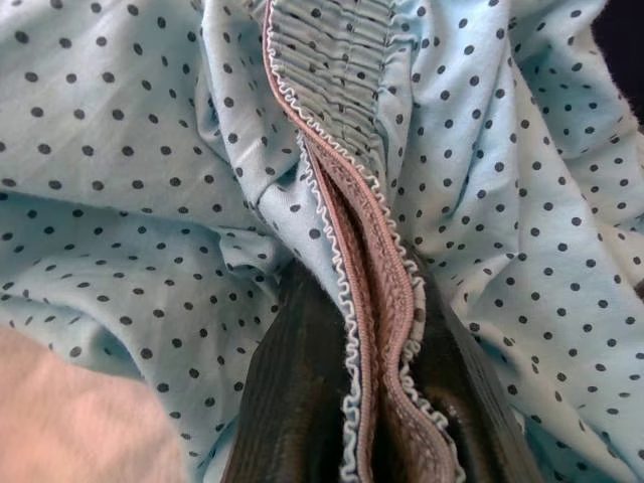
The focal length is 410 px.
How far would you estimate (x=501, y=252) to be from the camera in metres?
0.10

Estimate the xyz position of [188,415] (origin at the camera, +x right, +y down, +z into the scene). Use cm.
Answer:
(-2.4, 3.2, 7.4)

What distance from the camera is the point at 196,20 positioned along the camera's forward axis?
85mm

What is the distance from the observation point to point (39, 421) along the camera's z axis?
0.60 m

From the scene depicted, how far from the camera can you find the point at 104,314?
2.82 inches

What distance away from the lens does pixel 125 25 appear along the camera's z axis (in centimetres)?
7.7

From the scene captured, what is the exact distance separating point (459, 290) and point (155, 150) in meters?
0.07

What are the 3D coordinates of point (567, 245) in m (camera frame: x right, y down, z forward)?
(0.057, 0.002, 0.095)

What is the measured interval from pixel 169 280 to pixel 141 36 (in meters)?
0.05

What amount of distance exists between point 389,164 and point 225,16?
1.77 inches

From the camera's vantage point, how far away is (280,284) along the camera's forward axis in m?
0.09

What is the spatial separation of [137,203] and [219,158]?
0.74 inches

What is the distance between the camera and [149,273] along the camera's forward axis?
8.4 cm

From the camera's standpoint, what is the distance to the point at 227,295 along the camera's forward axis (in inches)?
3.53

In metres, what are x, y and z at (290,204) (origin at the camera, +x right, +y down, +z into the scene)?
(-0.006, -0.006, 0.071)

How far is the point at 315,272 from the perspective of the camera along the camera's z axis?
66 mm

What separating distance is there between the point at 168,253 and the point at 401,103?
61 millimetres
